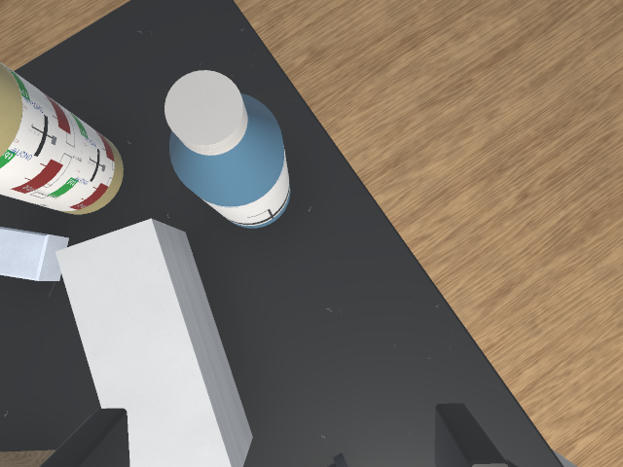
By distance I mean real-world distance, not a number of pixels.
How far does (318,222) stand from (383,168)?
70.2cm

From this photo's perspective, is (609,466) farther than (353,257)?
Yes

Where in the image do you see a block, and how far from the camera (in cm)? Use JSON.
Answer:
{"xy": [156, 346], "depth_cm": 23.5}

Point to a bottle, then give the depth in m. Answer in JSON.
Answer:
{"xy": [228, 149], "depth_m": 0.174}

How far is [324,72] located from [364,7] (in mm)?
191

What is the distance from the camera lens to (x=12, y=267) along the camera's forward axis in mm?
281

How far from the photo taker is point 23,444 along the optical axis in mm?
294

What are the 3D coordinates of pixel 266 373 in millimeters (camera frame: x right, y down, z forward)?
(-32, 98, 302)

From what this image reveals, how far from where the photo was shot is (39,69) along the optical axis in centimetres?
32.4

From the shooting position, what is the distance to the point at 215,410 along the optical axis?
0.236 metres

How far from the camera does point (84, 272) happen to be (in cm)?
23.9

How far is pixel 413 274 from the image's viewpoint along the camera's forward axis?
311mm

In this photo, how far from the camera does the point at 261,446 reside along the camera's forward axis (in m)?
0.297

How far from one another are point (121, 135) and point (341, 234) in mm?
180

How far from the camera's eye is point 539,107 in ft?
3.297

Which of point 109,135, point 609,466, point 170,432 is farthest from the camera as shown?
point 609,466

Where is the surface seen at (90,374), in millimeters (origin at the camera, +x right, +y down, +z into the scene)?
(-155, 99, 300)

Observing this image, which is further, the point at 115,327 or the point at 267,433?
the point at 267,433

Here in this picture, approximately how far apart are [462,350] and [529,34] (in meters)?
1.000
